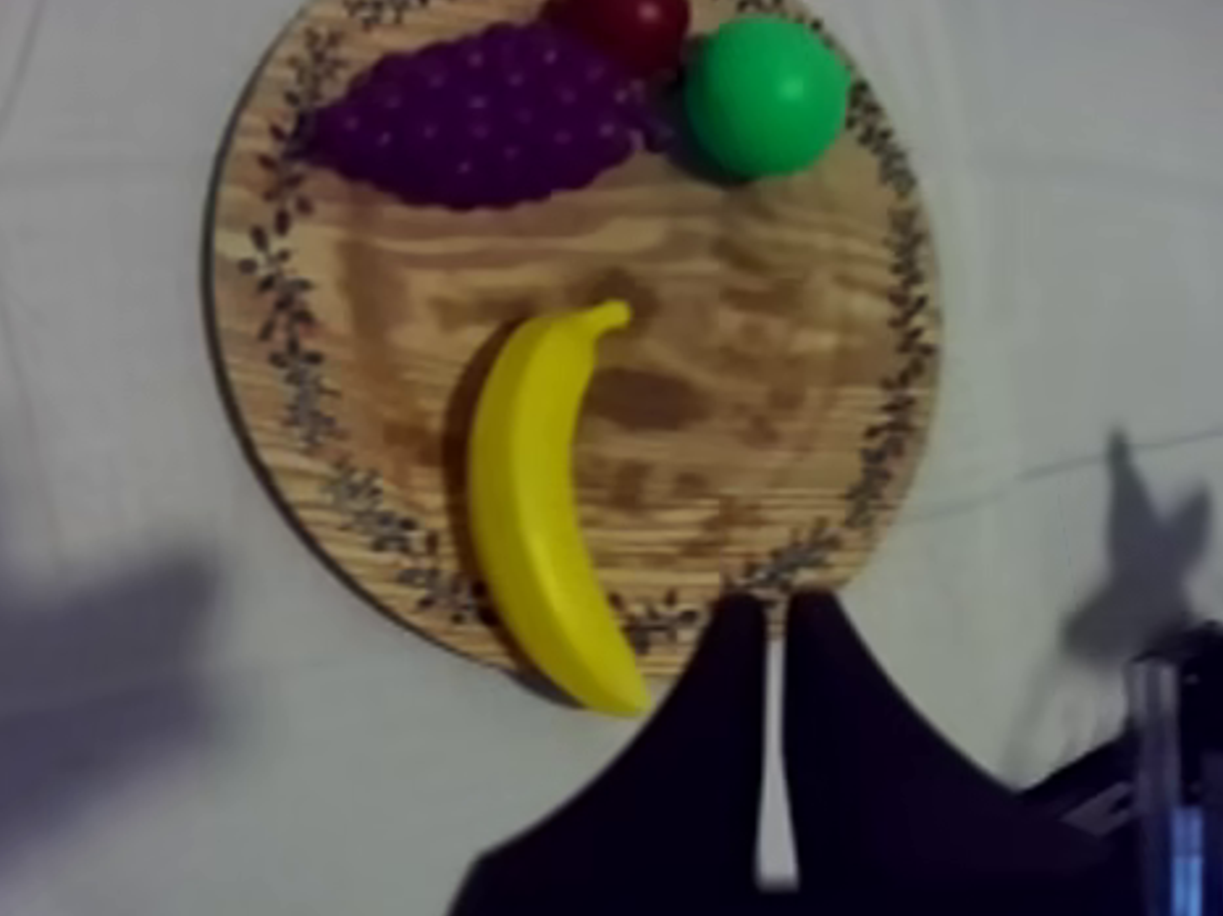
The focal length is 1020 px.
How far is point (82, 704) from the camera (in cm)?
27.6
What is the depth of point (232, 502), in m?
0.32
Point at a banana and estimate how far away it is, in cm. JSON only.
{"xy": [531, 552], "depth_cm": 32.6}
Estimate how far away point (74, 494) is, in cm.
28.3
